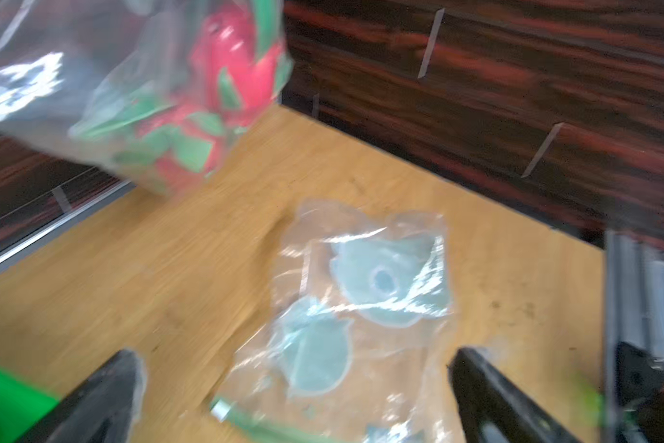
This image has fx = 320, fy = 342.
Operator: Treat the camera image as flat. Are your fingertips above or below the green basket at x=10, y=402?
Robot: In the camera image, the fingertips are above the green basket at x=10, y=402.
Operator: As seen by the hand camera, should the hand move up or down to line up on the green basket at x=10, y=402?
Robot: Direction: down.
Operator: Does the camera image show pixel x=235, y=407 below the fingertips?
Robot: Yep.
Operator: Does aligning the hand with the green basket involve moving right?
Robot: nope
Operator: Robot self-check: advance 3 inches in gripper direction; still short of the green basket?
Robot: yep
